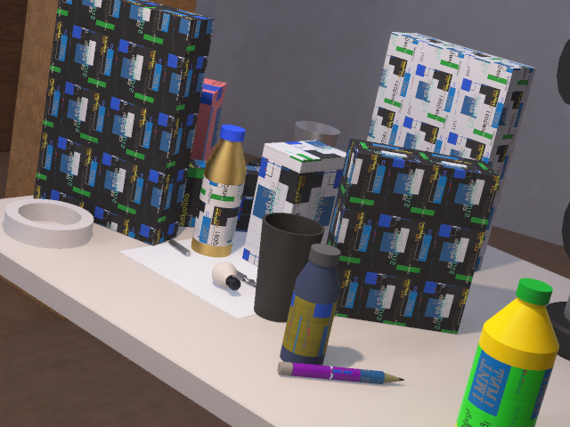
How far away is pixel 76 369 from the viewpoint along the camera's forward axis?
258.2 centimetres

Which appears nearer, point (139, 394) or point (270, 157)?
point (270, 157)

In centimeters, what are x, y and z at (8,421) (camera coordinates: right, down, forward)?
(-62.6, 47.1, 229.7)

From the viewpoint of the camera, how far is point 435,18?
445.6cm

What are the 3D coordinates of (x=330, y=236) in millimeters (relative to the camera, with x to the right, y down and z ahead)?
(54, 27, 1185)

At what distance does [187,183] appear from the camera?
133.7 cm

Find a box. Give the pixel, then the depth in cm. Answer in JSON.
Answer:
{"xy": [123, 112], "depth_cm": 125.0}

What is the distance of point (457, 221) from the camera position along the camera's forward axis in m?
1.143

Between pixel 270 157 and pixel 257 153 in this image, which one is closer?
pixel 270 157

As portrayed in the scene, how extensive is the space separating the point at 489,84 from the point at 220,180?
1.231 ft

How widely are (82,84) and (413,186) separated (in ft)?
1.453

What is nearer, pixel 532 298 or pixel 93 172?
pixel 532 298

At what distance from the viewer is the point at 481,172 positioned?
1134mm

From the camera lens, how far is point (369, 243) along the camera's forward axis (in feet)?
3.753

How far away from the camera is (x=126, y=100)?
48.98 inches

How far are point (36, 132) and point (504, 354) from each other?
213.9cm

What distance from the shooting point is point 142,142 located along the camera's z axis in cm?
124.5

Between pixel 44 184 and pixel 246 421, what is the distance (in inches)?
21.15

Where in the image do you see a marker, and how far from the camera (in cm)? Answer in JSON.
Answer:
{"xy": [335, 373], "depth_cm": 101.0}
